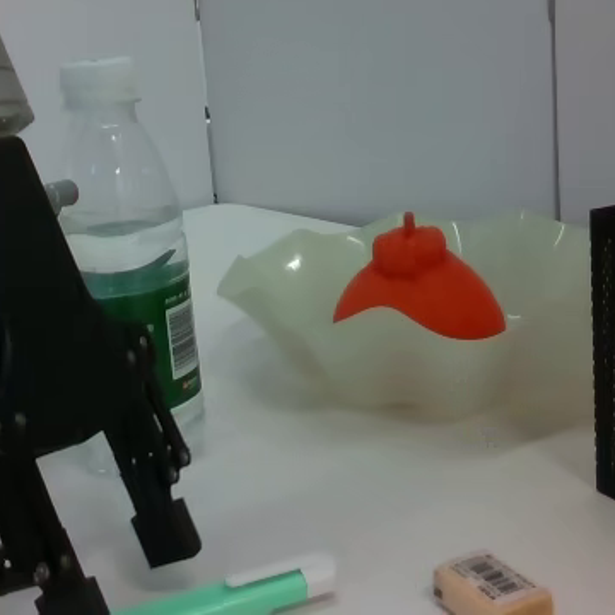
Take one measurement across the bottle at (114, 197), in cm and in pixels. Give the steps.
Actual size ≈ 17.0 cm
Edges: (71, 65), (194, 440)
Size in the image = √((194 − 71)² + (440 − 65)²) = 395 px
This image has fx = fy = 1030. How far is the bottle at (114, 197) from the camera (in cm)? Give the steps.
Depth = focal length × actual size ÷ size in the image = 1030 × 17.0 ÷ 395 = 44.3 cm
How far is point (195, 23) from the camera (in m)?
1.022
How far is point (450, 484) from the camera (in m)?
0.411
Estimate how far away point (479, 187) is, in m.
0.792
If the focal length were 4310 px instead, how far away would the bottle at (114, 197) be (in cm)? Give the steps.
Depth = focal length × actual size ÷ size in the image = 4310 × 17.0 ÷ 395 = 185.5 cm
